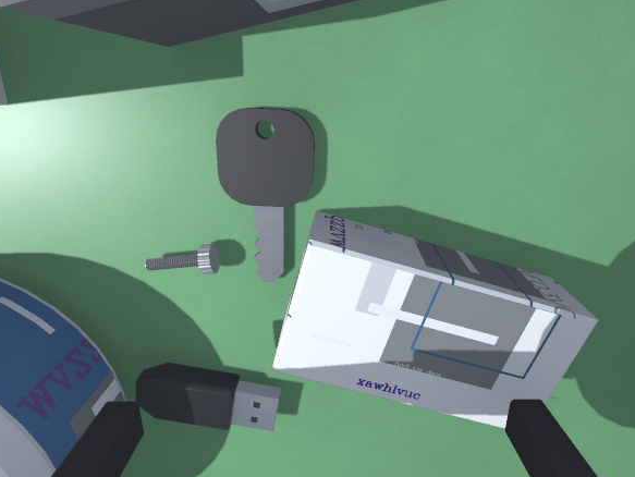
(1) Give me the range from the camera to the box at column 426, row 323.
Solution: Roughly 79 mm from the viewpoint.
(2) depth of the USB stick at column 206, row 398
Solution: Around 104 mm.
(3) Tell me the distance between the camera and the spot at column 511, row 278.
Solution: Somewhere near 86 mm.
(4) Let me know how far beyond the bolt at column 204, row 259 the spot at column 367, row 422 sits along the viewing direction.
Solution: by 24 mm
(5) Distance from the bolt at column 204, row 259 to the USB stick at column 206, row 398?
Solution: They're about 39 mm apart.
(6) How far does the camera sit from the spot at column 77, row 161?
Solution: The camera is 92 mm from the spot at column 77, row 161.
(7) Next, the distance between the key at column 266, row 173 and the box at column 426, row 323.
Solution: Around 47 mm.
(8) Please report the distance between the lens and the key at column 266, row 173.
Solution: Roughly 87 mm from the viewpoint.
